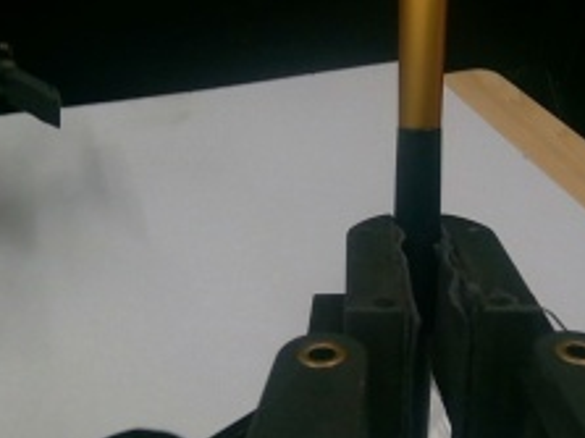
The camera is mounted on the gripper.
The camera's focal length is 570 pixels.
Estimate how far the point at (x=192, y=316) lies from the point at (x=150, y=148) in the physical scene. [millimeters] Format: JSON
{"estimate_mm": 187}
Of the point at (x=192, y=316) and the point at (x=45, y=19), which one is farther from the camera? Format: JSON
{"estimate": "point at (x=45, y=19)"}
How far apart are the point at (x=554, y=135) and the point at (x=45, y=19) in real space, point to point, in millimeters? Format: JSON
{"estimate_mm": 735}
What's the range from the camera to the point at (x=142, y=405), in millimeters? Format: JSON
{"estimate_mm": 307}
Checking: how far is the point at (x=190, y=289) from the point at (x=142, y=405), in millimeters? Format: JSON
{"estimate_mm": 82}
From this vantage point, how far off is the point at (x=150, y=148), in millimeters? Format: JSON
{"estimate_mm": 488}
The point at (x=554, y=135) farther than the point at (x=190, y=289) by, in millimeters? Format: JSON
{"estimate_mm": 171}
